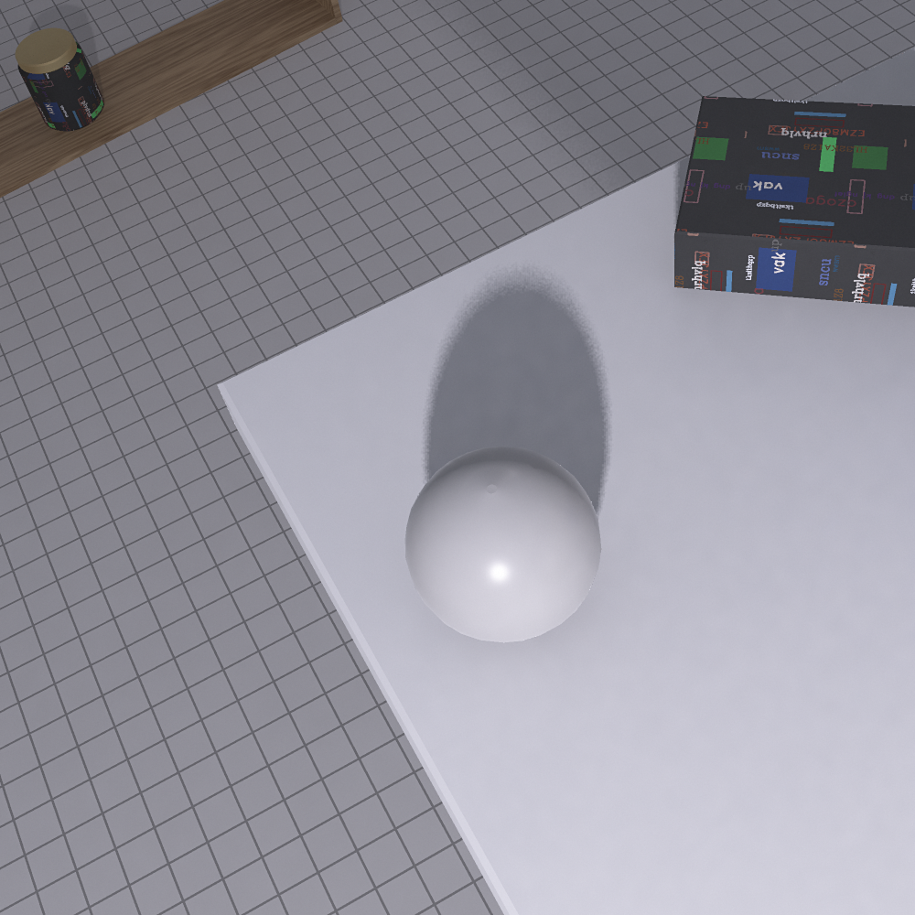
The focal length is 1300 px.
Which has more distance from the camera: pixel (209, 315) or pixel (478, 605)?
Pixel (209, 315).
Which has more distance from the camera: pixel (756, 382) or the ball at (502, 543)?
Pixel (756, 382).
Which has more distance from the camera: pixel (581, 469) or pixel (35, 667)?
Pixel (35, 667).
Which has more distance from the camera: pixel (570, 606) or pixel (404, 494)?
Pixel (404, 494).
